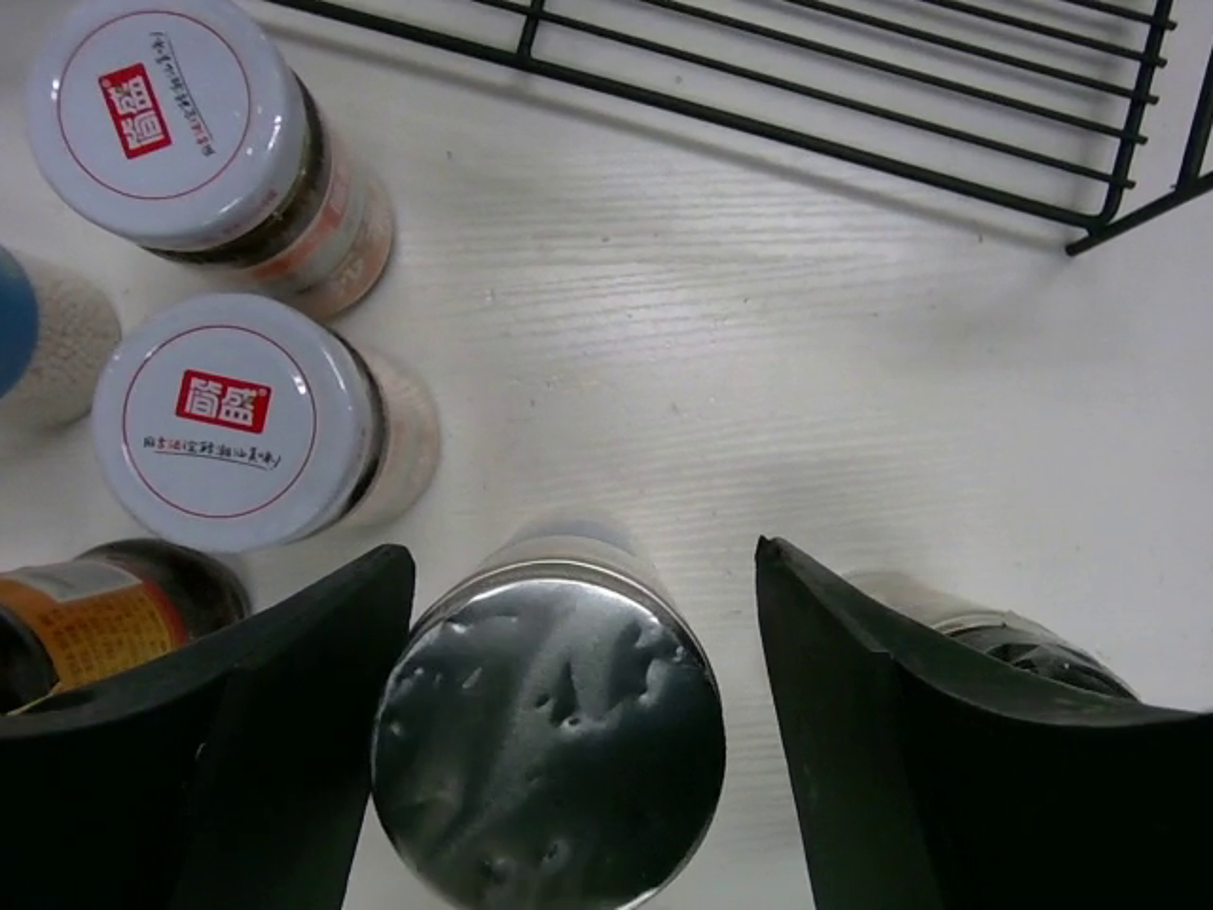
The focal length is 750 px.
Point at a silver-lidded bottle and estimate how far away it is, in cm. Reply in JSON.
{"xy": [550, 747], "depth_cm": 10.5}
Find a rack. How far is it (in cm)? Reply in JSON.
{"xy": [1030, 93], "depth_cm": 27.8}
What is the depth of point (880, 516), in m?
0.268
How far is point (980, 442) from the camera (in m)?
0.270
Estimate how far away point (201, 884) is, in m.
0.074
